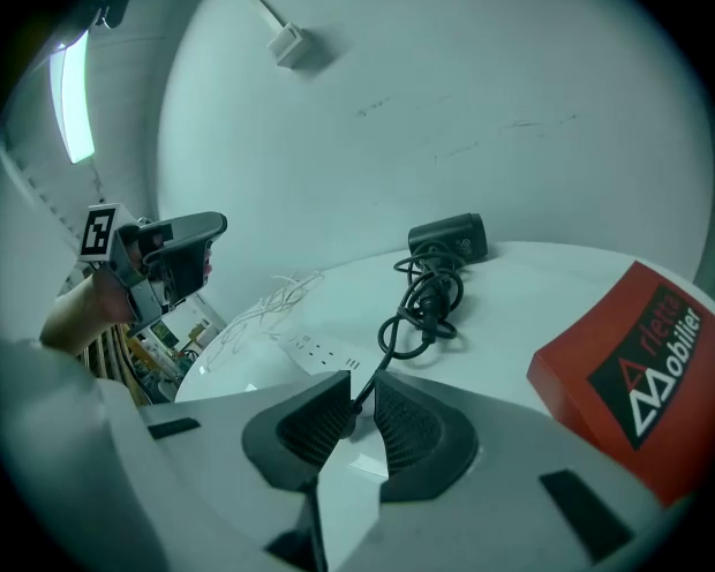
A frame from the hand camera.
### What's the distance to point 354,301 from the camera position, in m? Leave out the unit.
0.340

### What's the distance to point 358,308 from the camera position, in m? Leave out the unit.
0.313

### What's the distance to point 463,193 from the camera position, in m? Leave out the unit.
0.289

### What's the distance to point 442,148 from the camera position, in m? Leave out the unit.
0.257

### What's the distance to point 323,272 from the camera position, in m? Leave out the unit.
0.574

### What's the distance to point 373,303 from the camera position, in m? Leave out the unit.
0.301

